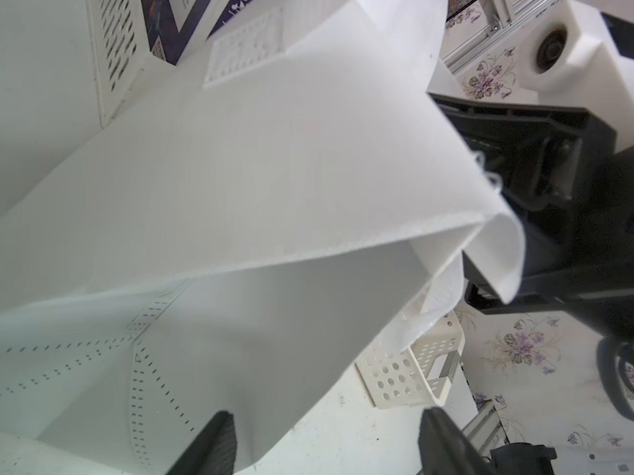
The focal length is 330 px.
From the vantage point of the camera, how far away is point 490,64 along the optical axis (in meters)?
0.82

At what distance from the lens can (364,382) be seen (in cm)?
42.4

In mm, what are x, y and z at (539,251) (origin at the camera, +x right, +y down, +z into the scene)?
(73, 4, 105)

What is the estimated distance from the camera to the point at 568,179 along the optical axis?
0.365 ft

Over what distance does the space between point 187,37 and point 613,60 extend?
0.946ft

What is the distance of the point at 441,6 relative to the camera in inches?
4.87

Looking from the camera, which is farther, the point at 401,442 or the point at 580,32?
the point at 401,442

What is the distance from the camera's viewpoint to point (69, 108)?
11.33 inches

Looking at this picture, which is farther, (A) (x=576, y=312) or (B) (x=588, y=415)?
(B) (x=588, y=415)

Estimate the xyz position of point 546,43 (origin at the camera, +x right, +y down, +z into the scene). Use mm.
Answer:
(120, -95, 168)

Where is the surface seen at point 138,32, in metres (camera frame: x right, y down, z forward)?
(-0.141, -0.153, 0.270)

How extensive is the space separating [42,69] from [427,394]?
468 mm

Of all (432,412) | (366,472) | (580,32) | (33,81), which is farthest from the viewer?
(366,472)

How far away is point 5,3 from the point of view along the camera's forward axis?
0.29 metres

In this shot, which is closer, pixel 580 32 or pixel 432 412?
pixel 432 412

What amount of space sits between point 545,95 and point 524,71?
0.068 ft

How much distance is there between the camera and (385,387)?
0.40 meters

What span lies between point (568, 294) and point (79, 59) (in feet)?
1.33

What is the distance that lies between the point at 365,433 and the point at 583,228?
36.2 centimetres

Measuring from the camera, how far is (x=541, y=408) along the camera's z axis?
69.1cm

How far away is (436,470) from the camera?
83 mm

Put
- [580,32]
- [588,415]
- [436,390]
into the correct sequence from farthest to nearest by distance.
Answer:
[588,415], [436,390], [580,32]

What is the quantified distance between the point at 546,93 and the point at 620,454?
1.340 feet
